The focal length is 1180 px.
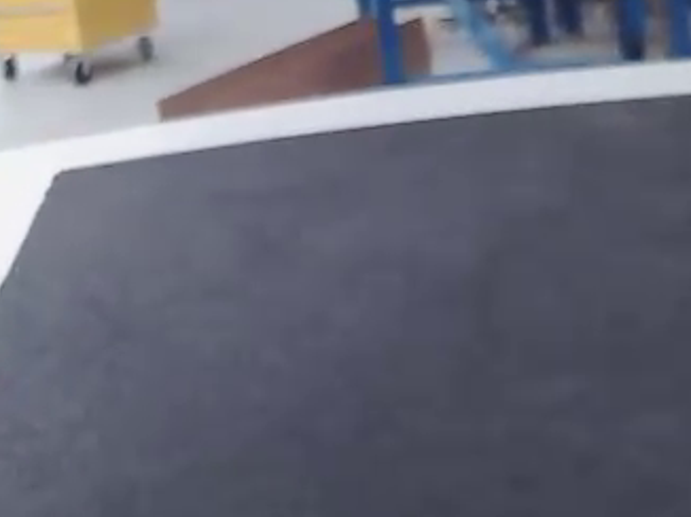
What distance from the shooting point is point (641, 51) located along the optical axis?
3138 millimetres

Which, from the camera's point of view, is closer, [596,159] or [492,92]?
[596,159]

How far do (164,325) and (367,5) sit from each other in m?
3.385

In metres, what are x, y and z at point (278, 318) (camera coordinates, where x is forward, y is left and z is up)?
(0.645, 0.037, -0.033)

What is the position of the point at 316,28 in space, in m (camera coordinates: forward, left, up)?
(4.728, 0.121, 0.950)

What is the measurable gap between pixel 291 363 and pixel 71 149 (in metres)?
0.512

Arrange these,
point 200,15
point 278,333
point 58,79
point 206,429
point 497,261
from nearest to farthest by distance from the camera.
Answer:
1. point 206,429
2. point 278,333
3. point 497,261
4. point 58,79
5. point 200,15

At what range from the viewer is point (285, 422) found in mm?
542

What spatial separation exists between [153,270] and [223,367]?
0.513ft

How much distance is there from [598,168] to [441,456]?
0.374 metres

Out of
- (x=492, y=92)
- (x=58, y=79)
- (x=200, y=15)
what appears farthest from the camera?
(x=200, y=15)

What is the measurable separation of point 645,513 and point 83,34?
4318 mm

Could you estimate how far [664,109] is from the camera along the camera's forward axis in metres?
0.937

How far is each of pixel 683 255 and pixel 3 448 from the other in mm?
396

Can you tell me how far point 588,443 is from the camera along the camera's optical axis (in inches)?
19.42

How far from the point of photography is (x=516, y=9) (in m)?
4.399

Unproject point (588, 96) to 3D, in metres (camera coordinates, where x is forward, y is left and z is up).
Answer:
(0.986, -0.208, 0.142)

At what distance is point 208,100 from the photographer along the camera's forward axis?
2882 mm

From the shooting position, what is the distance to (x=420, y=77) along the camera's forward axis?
3.247 metres

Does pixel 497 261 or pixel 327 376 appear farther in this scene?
pixel 497 261

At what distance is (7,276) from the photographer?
30.06 inches

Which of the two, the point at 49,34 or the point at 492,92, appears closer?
the point at 492,92

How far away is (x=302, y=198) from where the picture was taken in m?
0.823
